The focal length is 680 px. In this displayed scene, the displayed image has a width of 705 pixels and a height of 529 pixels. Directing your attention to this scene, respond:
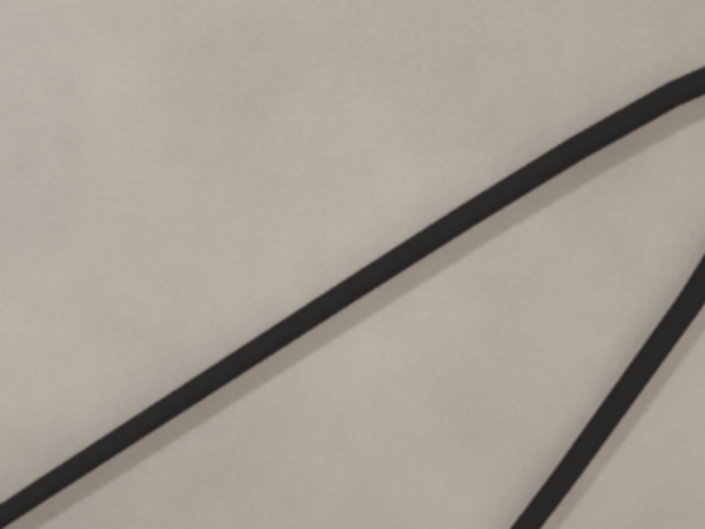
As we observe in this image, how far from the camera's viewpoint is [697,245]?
0.120 meters

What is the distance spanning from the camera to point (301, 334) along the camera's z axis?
114 mm

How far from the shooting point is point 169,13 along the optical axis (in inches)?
4.21

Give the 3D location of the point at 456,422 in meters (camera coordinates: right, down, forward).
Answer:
(0.018, 0.028, 0.122)

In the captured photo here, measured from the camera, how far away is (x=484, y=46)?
4.40 inches

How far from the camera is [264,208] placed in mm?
113

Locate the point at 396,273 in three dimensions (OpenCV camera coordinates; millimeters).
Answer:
(7, 2, 113)

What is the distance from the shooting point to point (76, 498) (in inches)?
4.70

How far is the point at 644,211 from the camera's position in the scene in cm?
11.8

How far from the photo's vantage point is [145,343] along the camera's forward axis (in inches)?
4.55

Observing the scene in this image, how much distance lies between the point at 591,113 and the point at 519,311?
3.4 centimetres

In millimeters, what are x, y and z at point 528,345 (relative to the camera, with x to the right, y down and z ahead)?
(30, 14, 121)

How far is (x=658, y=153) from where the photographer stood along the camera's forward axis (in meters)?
0.117
